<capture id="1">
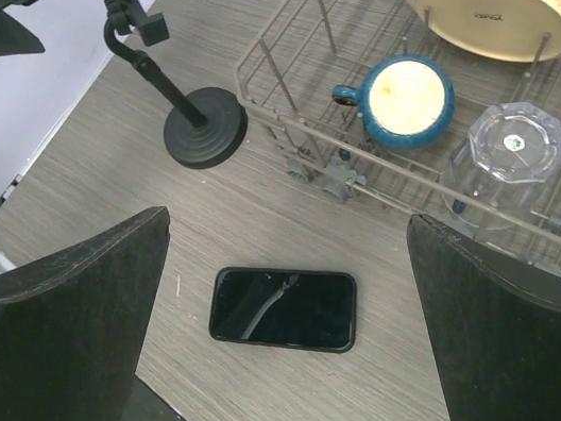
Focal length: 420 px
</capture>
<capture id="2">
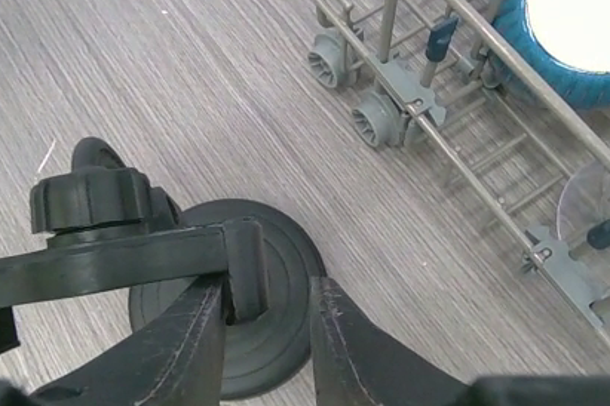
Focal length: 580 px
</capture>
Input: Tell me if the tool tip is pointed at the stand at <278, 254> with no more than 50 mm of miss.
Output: No.
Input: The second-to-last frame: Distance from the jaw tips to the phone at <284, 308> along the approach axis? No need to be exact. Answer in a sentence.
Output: The phone at <284, 308> is 82 mm ahead.
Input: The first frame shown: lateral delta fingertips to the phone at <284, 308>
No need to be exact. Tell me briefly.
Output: Estimate: 7 mm left.
